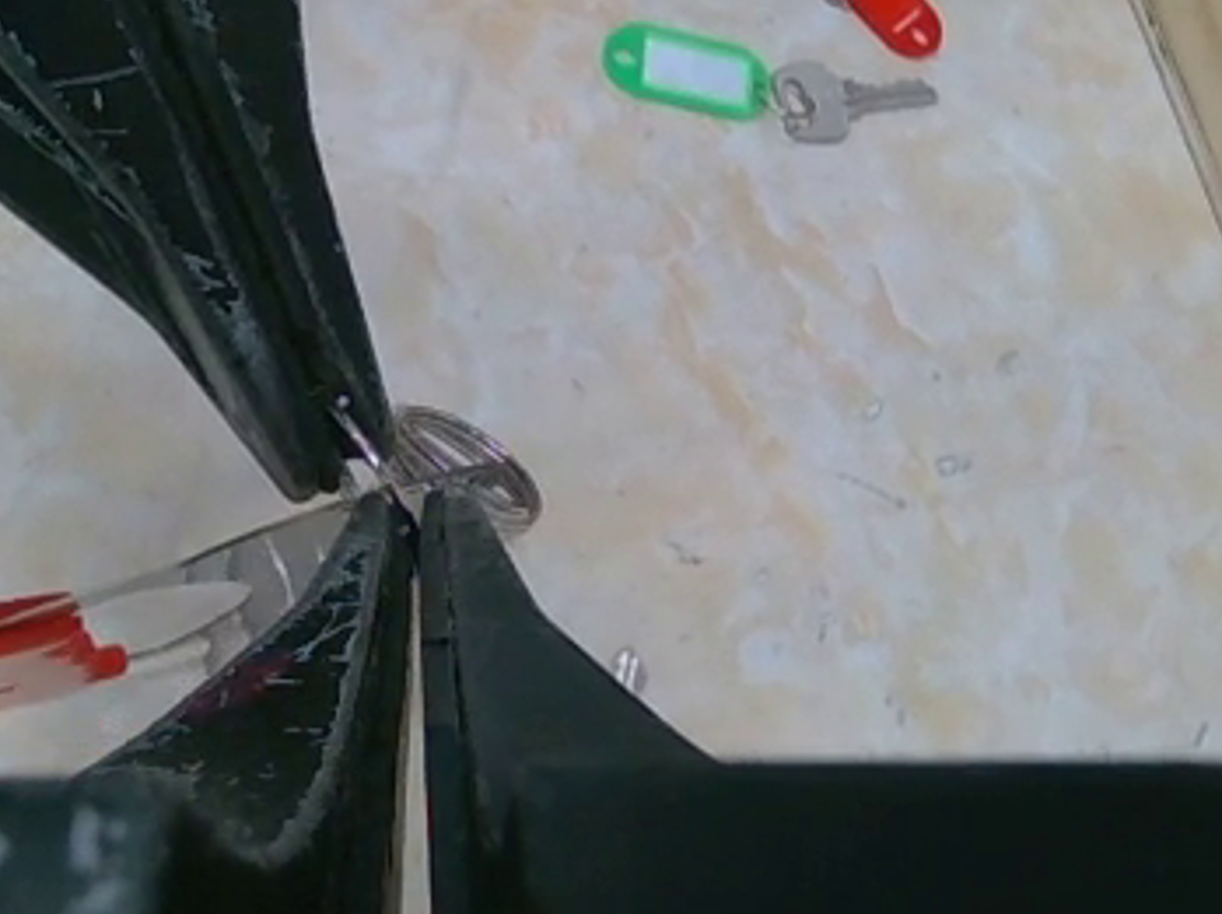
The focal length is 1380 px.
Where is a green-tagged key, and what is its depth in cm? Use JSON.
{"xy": [684, 68], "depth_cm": 37.7}
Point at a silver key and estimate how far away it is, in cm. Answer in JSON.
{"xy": [824, 103], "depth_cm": 38.6}
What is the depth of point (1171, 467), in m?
0.372
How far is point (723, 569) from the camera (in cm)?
32.8
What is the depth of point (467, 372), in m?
0.330
